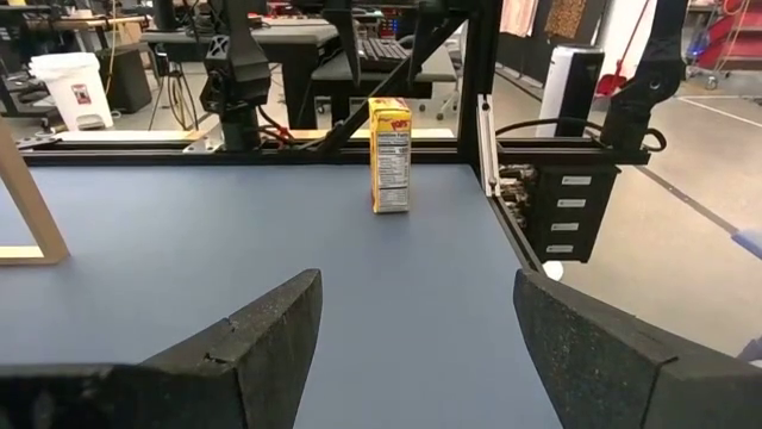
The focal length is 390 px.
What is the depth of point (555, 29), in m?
4.164
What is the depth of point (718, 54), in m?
4.387
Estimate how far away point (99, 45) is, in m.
3.819
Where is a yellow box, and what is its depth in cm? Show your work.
Position in the image: (389, 112)
Opposite edges: (370, 155), (410, 155)
Span in the image = 410 - 370 = 40 px
Real span ~ 4.3 cm
Depth = focal length * real span / span in the image = 390 * 4.3 / 40 = 41.9 cm
